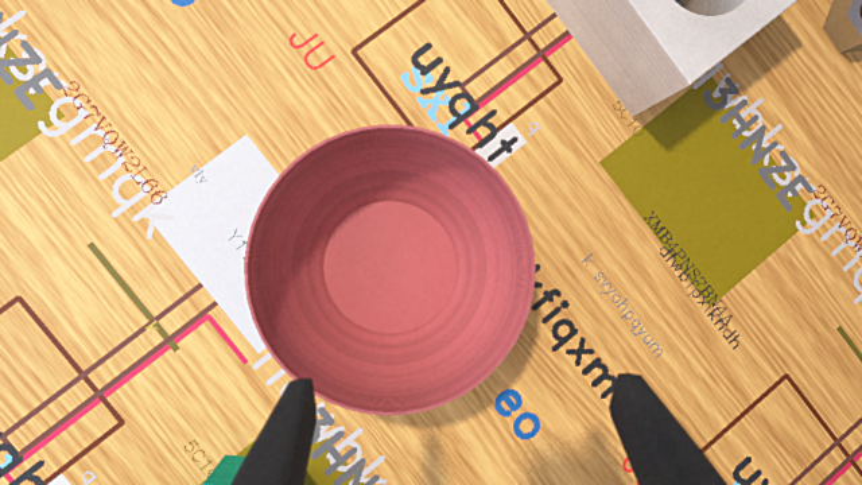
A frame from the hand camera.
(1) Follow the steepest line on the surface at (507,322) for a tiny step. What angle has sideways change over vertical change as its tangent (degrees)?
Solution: 12°
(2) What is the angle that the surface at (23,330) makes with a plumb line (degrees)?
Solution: 90°
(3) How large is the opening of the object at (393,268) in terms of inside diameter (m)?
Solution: 0.097 metres
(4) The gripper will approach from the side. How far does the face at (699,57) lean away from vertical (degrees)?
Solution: 90°
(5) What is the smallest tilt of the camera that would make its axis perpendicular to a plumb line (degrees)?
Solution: 84°
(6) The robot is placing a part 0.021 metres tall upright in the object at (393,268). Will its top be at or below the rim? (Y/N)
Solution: Y
